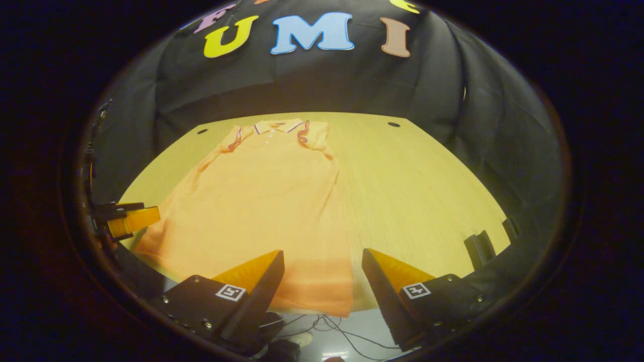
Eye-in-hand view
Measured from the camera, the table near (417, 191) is two hundred seventy-seven millimetres away.
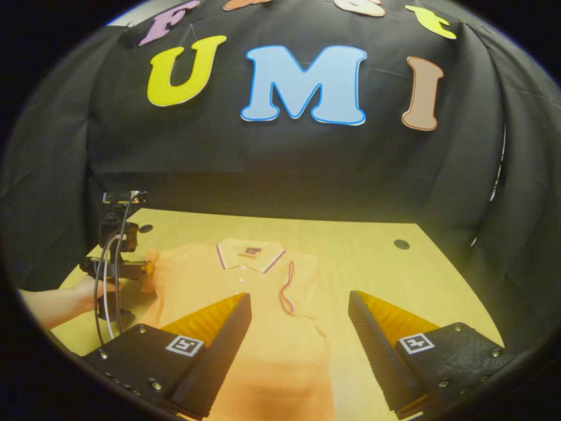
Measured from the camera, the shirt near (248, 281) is four hundred ten millimetres away.
